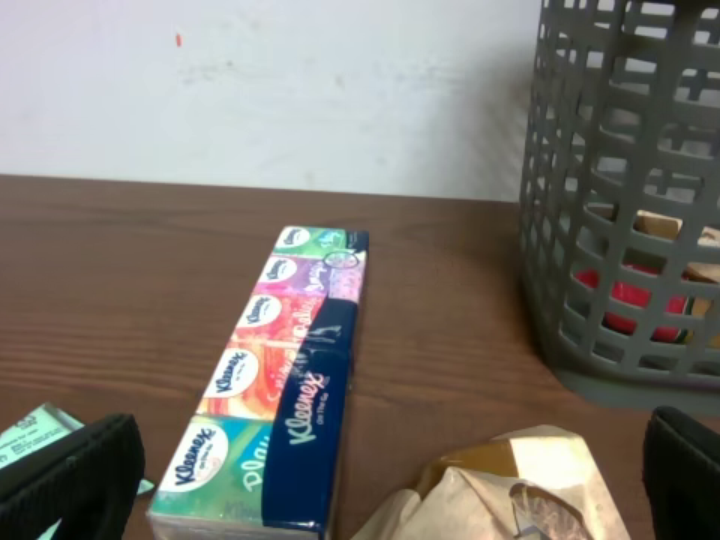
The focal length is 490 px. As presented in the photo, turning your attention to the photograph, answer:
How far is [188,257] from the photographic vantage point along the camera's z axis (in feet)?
1.538

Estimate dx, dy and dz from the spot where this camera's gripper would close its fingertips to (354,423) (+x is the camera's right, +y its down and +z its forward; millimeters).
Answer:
(-5, 63, 212)

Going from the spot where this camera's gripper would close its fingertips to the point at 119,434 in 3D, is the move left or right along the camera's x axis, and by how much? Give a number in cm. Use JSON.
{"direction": "left", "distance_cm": 4.3}

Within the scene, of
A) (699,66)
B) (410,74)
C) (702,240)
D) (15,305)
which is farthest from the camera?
(410,74)

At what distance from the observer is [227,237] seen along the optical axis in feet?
1.652

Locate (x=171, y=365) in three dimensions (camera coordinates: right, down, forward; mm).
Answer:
(-132, 67, 345)

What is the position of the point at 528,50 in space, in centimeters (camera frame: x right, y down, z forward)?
(18.4, -23.9, 52.2)

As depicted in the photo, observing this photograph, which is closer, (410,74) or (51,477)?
(51,477)

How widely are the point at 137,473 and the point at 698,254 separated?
0.267 metres

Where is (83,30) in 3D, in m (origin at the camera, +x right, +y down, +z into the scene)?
(-0.299, -0.259, 0.531)

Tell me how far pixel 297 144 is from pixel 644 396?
44.5 centimetres

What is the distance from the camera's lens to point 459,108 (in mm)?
558

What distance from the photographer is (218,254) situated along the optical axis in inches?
18.76

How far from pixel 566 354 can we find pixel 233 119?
0.448 meters

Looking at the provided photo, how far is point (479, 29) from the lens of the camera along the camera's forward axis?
0.514 m

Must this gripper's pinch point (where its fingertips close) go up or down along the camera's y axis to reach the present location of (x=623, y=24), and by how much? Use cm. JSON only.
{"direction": "up", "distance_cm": 14.8}

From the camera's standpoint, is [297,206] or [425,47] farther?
[297,206]

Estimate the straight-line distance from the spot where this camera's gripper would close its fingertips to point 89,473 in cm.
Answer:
4.8

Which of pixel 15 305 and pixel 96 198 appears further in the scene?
pixel 96 198

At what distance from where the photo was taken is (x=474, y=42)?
52.1cm

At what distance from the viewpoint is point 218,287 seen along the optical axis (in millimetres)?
429

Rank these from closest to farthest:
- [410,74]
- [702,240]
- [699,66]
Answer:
[699,66] → [702,240] → [410,74]

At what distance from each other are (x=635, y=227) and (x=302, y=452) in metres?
0.208

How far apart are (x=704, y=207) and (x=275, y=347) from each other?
23.3cm

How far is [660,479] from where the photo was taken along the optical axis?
75mm

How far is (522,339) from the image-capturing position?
385mm

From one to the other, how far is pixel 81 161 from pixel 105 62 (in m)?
0.130
